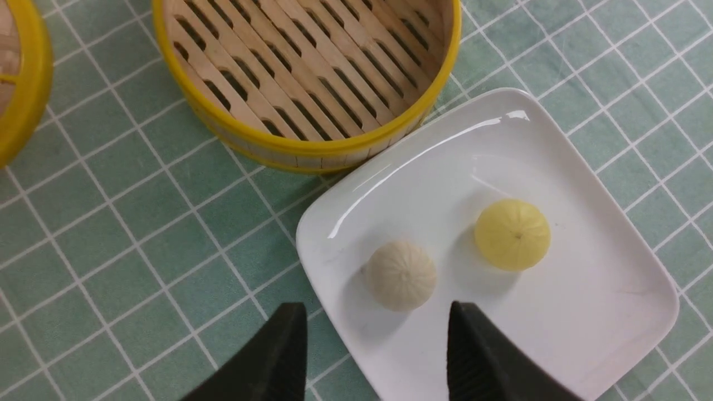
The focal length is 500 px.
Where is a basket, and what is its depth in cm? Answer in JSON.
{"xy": [310, 77], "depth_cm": 39.4}
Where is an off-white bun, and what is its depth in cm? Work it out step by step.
Pixel: (399, 272)
Opposite edges: (381, 247), (420, 305)
Size in pixels = √((420 - 381)² + (305 - 247)²) = 70 px
Actual size ≈ 5.0 cm
Distance = focal length · actual size / size in pixels = 500 · 5.0 / 70 = 35.7 cm
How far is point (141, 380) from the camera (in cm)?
36.8
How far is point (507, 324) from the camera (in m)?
0.39
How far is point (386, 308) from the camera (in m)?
0.39
